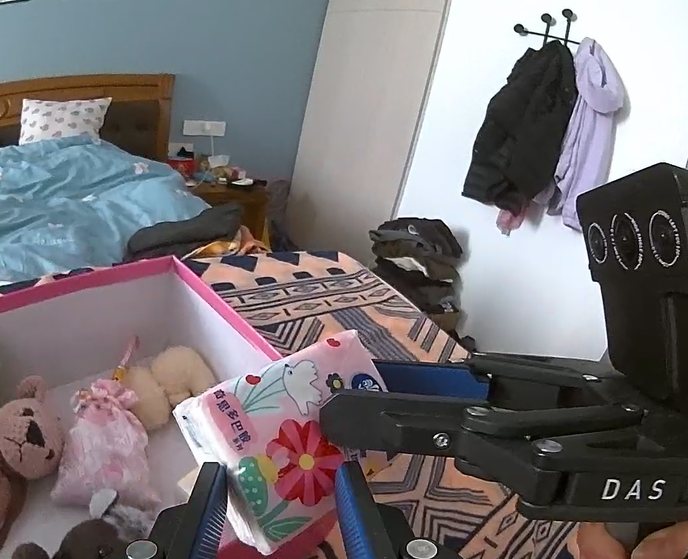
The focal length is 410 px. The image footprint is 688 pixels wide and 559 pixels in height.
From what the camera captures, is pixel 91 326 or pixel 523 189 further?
pixel 523 189

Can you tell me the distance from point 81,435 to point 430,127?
183.9cm

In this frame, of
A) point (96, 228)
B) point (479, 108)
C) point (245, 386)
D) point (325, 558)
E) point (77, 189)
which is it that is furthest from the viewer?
point (479, 108)

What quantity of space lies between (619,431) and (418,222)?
5.228ft

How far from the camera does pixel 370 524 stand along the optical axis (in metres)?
0.080

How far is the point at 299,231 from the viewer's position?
2.568m

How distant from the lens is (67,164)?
4.040 ft

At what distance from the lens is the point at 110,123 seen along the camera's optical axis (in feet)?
5.252

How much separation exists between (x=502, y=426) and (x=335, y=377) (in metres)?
0.061

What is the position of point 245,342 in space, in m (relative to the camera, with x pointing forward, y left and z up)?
(0.269, 0.067, -0.043)

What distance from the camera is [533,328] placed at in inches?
58.27

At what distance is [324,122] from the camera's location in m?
2.272

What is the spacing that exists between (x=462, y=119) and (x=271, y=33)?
1.187m

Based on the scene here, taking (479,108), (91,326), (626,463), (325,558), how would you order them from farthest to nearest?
(479,108) > (91,326) > (325,558) > (626,463)

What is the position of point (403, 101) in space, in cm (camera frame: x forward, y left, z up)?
(184.4, -30.9, 87.7)

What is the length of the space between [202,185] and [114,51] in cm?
87.4

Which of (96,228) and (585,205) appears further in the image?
(96,228)

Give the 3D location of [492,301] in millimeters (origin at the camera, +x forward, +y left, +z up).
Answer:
(1624, -618, -70)

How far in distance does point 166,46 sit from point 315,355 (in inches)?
85.51

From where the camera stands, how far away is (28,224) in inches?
29.88

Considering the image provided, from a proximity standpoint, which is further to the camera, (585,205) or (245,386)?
(585,205)

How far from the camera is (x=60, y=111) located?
1.345m

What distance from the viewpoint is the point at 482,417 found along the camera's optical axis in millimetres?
102
